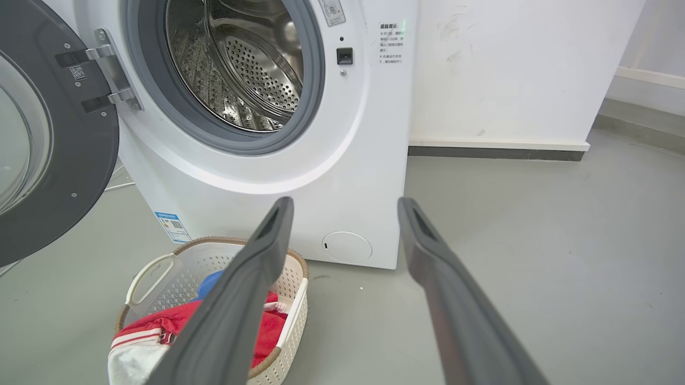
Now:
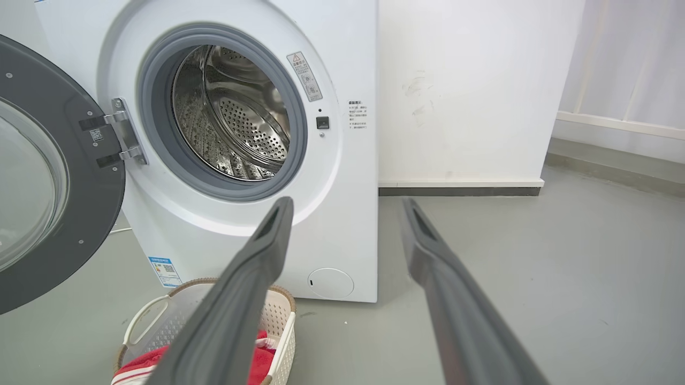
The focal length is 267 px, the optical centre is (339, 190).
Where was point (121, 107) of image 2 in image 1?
[105, 39]
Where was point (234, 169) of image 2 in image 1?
[243, 120]
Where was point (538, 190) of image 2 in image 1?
[581, 155]
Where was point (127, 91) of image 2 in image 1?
[110, 19]
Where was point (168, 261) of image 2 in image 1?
[175, 217]
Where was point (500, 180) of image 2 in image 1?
[540, 142]
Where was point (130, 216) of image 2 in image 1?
[130, 169]
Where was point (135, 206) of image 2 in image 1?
[133, 157]
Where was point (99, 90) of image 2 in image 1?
[79, 18]
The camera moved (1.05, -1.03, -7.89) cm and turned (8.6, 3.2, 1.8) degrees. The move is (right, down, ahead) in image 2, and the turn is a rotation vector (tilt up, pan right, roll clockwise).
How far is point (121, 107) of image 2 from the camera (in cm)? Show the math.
Same point in image 1: (105, 39)
Lens distortion: too large to triangulate
Depth ≈ 52.2 cm
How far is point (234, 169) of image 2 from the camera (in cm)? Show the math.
Same point in image 1: (243, 120)
Lens distortion: small
With the camera's turn undone = (243, 120) rotated by (-8.6, -3.2, -1.8) degrees = (227, 164)
Disparity in x = 227 − 234 = -7 px, too small to triangulate
Depth ≈ 76.9 cm
